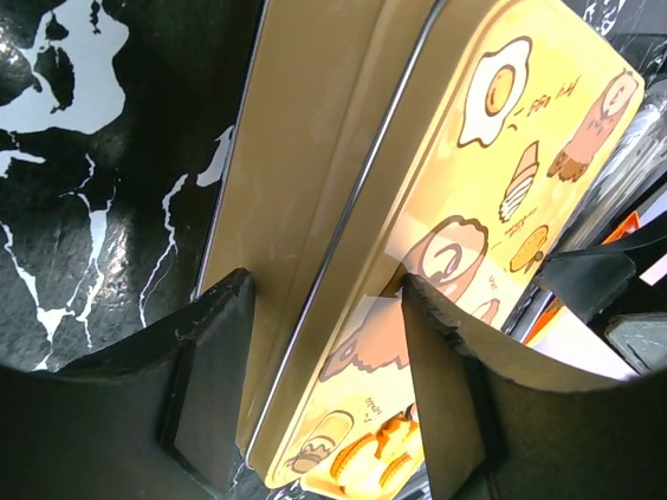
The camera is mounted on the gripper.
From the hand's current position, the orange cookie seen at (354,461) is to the right.
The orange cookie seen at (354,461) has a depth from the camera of 37 centimetres.
